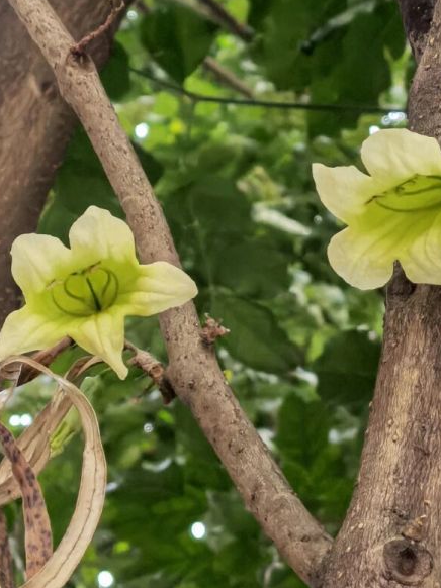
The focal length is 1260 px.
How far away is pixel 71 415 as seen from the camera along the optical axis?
1.11 m

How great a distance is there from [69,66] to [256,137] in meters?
2.35

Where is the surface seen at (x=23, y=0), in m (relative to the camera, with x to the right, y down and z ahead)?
(-0.18, -0.27, 1.16)

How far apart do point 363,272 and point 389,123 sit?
185cm

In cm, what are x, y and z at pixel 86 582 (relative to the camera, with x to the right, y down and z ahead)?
(-40, 87, 381)

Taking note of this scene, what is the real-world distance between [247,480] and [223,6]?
11.5 feet

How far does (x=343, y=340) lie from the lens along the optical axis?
2.09m

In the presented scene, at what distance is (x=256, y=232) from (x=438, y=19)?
4.52 feet

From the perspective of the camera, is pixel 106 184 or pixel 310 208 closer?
pixel 106 184

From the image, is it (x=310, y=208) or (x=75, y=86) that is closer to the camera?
(x=75, y=86)

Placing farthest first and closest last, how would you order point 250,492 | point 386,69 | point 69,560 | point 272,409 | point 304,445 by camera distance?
1. point 272,409
2. point 386,69
3. point 304,445
4. point 250,492
5. point 69,560

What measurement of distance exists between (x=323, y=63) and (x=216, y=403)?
4.91ft

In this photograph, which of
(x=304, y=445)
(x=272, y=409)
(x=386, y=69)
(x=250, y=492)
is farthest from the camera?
(x=272, y=409)

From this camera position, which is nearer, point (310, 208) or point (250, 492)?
point (250, 492)

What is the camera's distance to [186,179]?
7.72 ft

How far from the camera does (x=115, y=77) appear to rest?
7.60 feet

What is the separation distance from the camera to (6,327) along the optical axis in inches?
42.3

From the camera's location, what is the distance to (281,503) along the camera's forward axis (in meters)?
0.98

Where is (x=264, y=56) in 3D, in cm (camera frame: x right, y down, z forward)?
(9, -47, 250)

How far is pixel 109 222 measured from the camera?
106cm

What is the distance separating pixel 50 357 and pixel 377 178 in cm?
31

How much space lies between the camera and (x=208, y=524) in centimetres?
247

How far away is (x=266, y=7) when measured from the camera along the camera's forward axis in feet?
8.48
